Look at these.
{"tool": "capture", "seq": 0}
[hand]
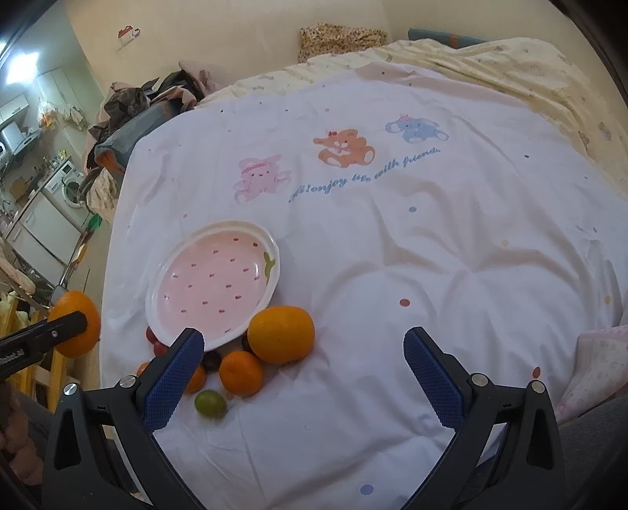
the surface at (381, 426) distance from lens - 15.3 centimetres
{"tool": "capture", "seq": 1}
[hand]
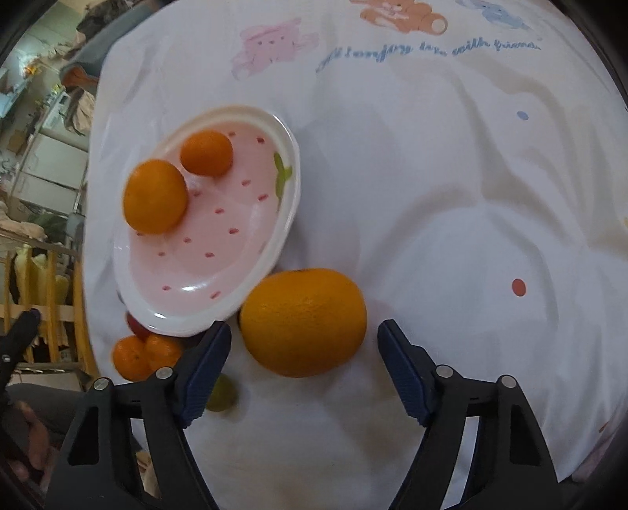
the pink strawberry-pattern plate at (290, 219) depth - 13.3 centimetres
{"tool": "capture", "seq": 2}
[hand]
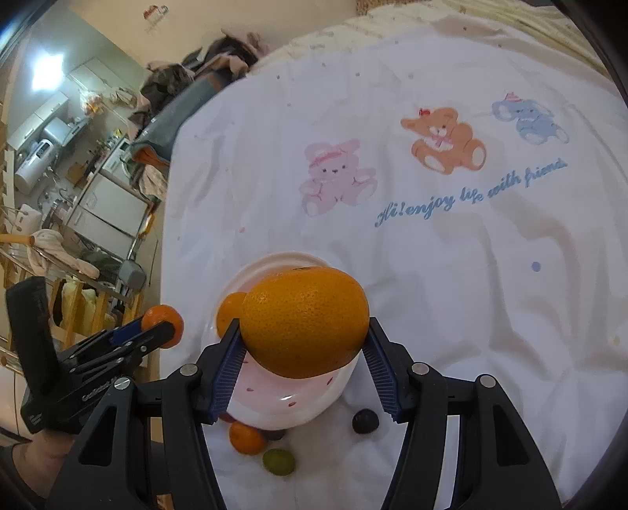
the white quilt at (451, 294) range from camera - 18.5 centimetres
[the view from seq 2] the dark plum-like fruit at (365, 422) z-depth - 16.8 centimetres
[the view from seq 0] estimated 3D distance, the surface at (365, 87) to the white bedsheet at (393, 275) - 65.5 centimetres
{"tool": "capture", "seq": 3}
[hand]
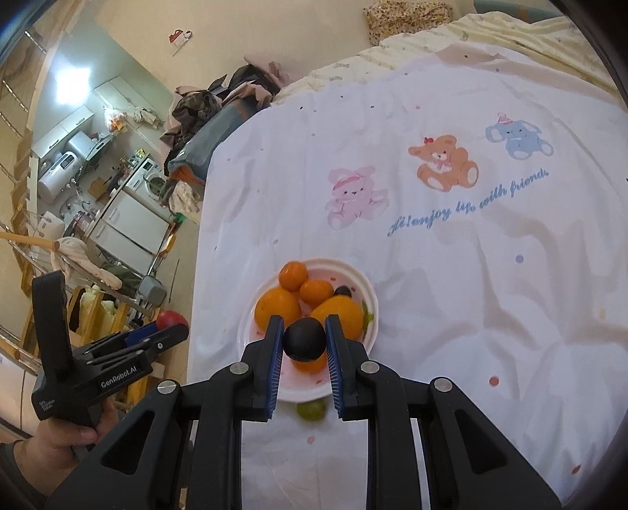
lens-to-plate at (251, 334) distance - 33.1 centimetres
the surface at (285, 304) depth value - 29.7 centimetres
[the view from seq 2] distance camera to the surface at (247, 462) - 19.3 centimetres
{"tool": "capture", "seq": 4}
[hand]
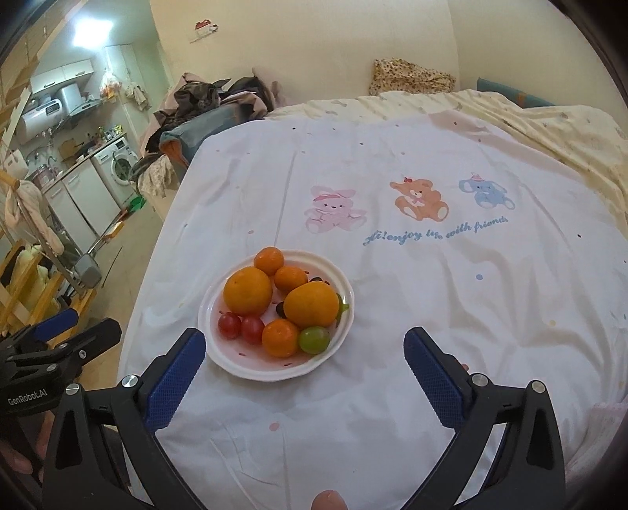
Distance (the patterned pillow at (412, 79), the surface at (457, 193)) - 137.4 centimetres
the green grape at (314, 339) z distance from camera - 23.4 centimetres
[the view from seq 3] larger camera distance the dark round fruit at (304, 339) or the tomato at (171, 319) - The tomato
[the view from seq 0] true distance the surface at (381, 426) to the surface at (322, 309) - 13.1 centimetres
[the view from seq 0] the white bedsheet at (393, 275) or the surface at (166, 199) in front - The white bedsheet at (393, 275)
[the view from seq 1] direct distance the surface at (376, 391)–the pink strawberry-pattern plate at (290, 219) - 10.4 centimetres
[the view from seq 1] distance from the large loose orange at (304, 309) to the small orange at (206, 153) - 14.0 centimetres
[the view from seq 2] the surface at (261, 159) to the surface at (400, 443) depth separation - 27.0 centimetres
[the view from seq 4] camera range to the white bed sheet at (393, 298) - 27.9 centimetres
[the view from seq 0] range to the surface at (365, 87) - 58.7 centimetres
